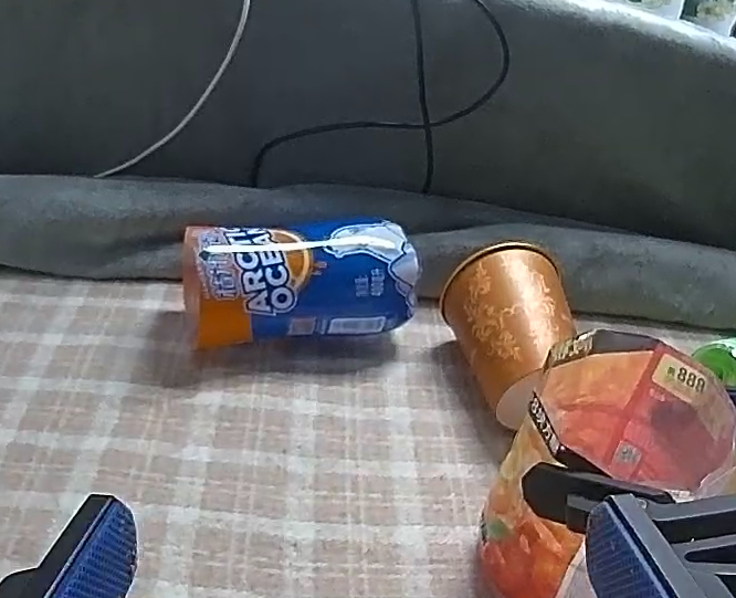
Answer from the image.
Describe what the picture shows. A gripper's blue-padded jaws reach over a plaid cloth where a blue and orange container lies on its side near an orange-brown patterned cup and a red and orange instant-food-style tub, with grey fabric and cables behind.
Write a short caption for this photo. Gripper facing cups on plaid cloth
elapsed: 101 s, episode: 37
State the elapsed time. The elapsed time is 101 s.
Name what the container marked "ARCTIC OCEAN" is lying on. A plaid cloth
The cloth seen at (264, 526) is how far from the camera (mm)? approximately 268 mm
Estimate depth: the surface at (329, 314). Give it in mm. approximately 352 mm
